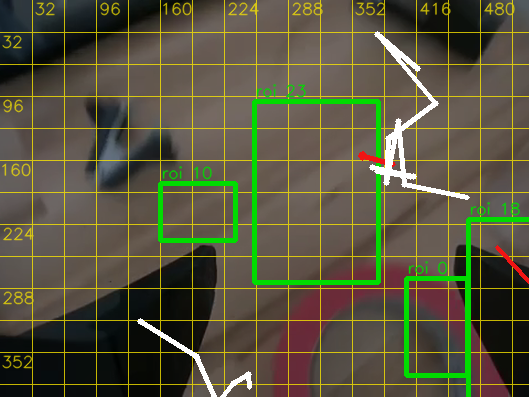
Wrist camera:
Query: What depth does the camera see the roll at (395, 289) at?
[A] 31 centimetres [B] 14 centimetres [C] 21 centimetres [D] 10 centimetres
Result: C
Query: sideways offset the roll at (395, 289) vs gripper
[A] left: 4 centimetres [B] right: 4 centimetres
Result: B
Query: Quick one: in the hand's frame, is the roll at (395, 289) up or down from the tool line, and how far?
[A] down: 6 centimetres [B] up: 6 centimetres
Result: A
